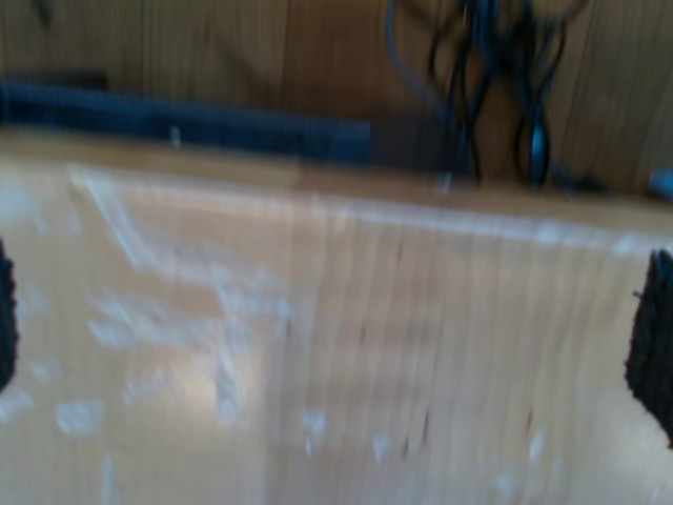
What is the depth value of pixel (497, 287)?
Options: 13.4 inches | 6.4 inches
6.4 inches
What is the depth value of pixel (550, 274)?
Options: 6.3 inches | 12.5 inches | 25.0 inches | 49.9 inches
6.3 inches
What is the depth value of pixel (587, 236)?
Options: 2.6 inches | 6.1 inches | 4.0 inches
6.1 inches
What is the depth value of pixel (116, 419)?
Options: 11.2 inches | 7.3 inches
7.3 inches
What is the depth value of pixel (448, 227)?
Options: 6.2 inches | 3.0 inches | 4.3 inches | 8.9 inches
6.2 inches
